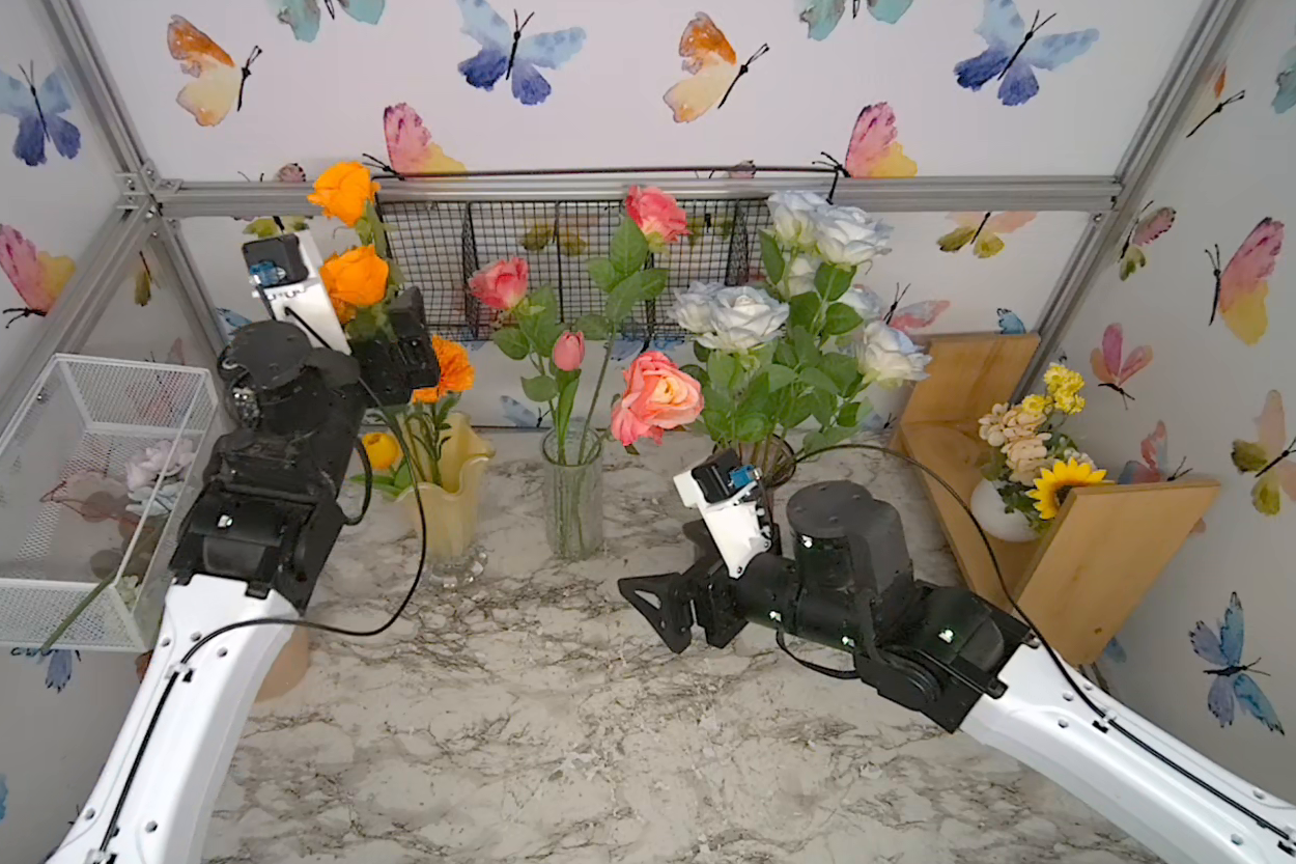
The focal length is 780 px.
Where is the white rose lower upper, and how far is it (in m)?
(695, 305), 0.813 m
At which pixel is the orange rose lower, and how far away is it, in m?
(345, 193), 0.828 m
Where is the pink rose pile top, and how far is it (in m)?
(657, 395), 0.666 m
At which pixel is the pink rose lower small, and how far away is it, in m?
(567, 351), 0.873 m
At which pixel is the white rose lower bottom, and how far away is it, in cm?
(748, 391), 83.8 cm
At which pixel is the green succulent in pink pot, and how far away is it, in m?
(281, 681), 0.960 m
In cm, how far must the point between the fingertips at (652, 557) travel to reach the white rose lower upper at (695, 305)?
28.5
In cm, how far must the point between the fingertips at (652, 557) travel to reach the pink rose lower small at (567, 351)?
29.4
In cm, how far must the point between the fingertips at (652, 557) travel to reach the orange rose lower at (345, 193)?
50.8
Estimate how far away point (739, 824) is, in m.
0.853
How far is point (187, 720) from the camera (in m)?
0.426
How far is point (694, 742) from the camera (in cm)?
91.6
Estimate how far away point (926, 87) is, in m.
0.885
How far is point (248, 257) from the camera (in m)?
0.522
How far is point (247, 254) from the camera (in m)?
0.522
